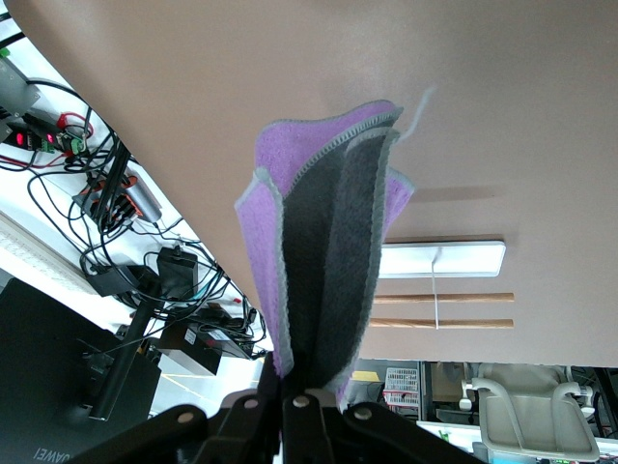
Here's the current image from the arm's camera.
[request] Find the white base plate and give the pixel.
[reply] (444, 260)
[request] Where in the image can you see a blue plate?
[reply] Blue plate not visible
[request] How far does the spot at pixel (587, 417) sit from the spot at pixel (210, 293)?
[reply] About 172.9 centimetres
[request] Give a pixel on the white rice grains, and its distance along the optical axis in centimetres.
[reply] Not found
